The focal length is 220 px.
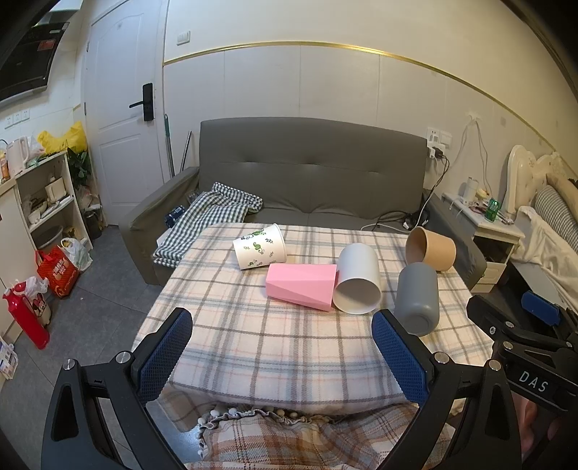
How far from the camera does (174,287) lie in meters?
0.333

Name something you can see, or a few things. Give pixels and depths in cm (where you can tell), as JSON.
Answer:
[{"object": "pink faceted cup", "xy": [300, 286], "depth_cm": 29.5}, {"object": "shelf", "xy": [43, 195]}, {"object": "brown paper cup", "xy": [430, 248], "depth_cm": 35.6}, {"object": "grey sofa", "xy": [311, 176], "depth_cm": 103.3}, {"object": "checked cloth", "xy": [213, 217], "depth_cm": 87.3}, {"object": "white cup", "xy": [358, 278], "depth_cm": 28.1}]

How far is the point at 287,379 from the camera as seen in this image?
0.716 ft

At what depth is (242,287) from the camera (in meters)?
0.350

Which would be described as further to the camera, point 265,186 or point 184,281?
point 265,186

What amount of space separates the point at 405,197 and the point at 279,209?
0.641 metres

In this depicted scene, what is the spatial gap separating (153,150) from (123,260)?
2.460 ft

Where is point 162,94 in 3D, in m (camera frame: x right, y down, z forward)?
(-0.745, -0.862, 0.980)

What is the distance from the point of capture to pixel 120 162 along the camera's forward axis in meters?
1.232

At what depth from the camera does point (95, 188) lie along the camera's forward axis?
1.359 m

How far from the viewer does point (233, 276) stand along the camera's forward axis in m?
0.370

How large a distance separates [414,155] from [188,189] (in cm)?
115.5

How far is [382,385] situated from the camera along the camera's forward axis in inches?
8.12

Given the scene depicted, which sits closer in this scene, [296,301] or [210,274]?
[296,301]

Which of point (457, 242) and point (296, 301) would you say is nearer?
point (296, 301)

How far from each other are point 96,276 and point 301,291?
1.440 m

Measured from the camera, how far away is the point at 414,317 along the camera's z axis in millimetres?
246

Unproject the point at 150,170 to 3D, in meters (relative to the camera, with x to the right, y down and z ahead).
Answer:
(-0.926, -0.450, 1.248)
